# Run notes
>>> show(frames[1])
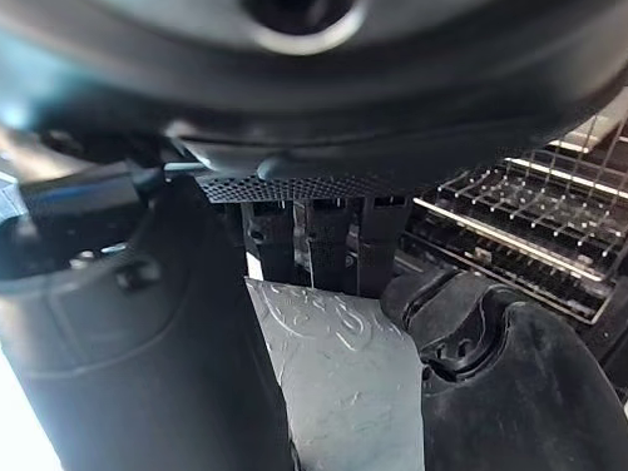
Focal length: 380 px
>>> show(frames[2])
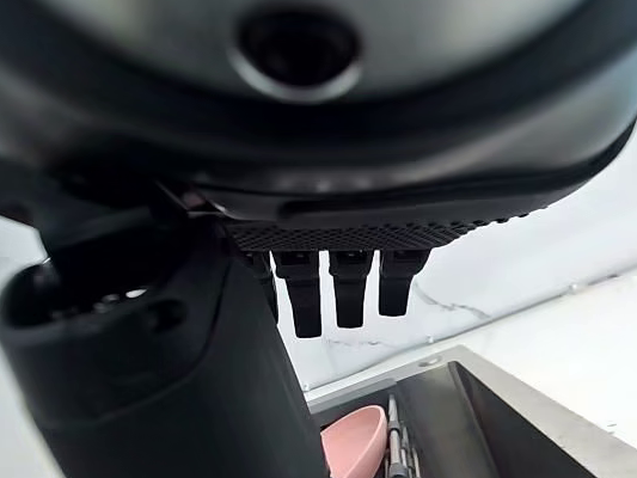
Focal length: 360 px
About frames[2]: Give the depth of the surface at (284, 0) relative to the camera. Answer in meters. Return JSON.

{"estimate_m": 0.044}

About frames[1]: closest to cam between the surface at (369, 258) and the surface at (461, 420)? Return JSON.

{"estimate": "surface at (461, 420)"}

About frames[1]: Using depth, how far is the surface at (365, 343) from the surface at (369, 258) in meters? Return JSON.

{"estimate_m": 0.025}

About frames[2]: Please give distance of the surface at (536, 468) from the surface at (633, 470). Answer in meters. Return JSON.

{"estimate_m": 0.074}

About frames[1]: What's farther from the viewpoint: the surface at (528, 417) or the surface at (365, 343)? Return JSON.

{"estimate": "surface at (365, 343)"}

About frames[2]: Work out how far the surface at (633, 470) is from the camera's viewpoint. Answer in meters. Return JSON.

{"estimate_m": 0.103}

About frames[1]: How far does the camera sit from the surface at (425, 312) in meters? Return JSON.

{"estimate_m": 0.090}

